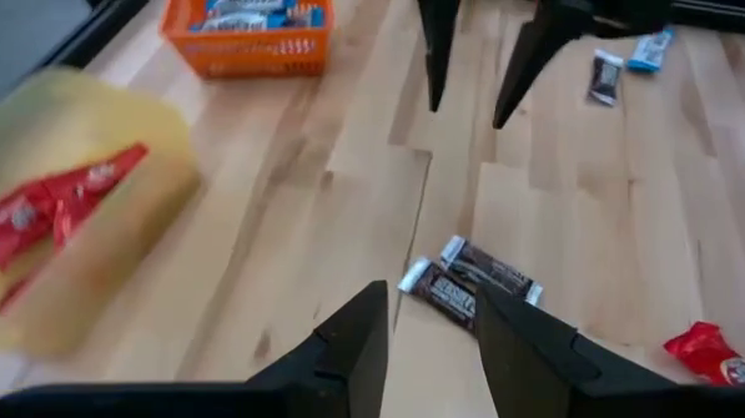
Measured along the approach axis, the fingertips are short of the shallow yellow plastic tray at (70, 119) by 9.4 inches.
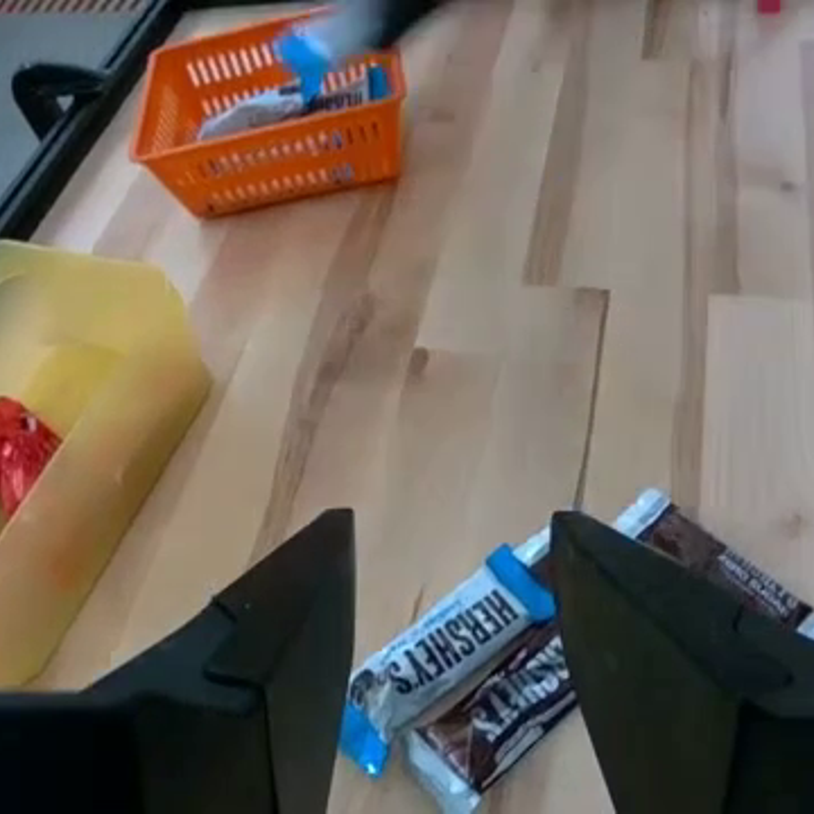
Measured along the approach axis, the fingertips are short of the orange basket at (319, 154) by 12.9 inches.
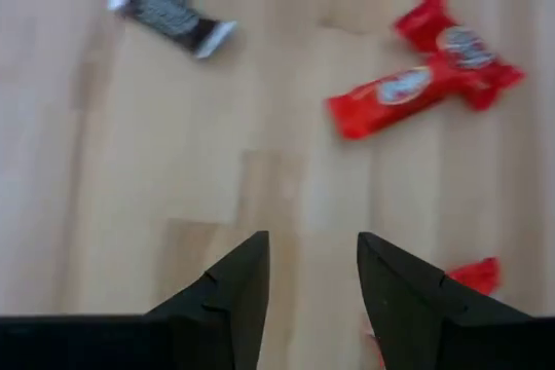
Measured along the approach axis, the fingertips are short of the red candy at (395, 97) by 4.6 inches.
